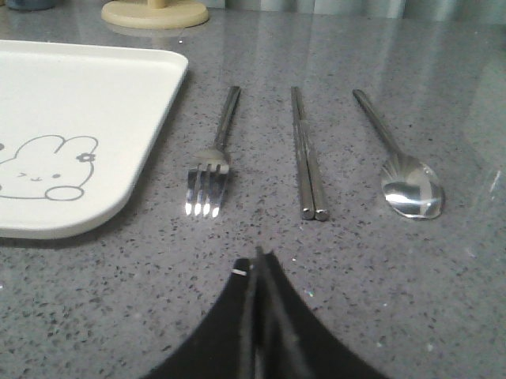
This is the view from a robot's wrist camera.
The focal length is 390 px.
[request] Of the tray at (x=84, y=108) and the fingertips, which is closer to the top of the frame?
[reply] the tray at (x=84, y=108)
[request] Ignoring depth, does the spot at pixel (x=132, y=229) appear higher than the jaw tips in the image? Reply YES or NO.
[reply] YES
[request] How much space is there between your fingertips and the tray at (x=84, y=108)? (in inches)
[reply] 9.8
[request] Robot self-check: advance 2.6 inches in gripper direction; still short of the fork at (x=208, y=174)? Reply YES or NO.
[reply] YES
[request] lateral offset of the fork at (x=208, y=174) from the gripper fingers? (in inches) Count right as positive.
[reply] -1.1
